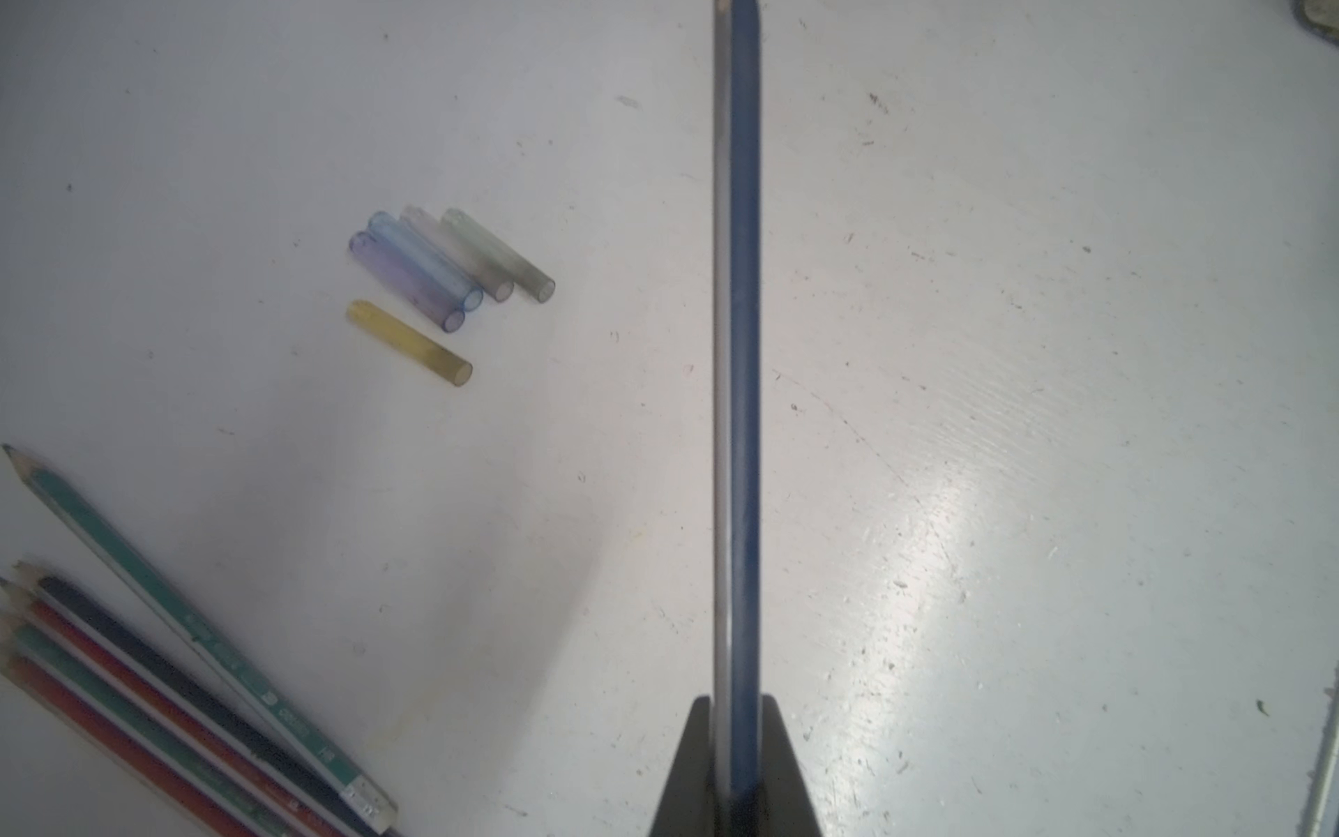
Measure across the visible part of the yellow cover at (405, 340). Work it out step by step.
True span ≈ 5.6 cm
Opposite edges: (349, 306), (469, 379)
Span in pixels = sqrt((469 - 349)^2 + (379 - 306)^2) = 140 px
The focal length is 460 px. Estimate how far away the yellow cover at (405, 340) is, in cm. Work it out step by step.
Distance from the camera = focal length * true span / span in pixels = 460 * 5.6 / 140 = 18.4 cm
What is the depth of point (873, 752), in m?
0.19
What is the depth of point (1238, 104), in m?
0.23
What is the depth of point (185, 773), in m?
0.17
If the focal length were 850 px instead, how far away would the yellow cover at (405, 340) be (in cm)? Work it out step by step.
Distance from the camera = focal length * true span / span in pixels = 850 * 5.6 / 140 = 34.0 cm
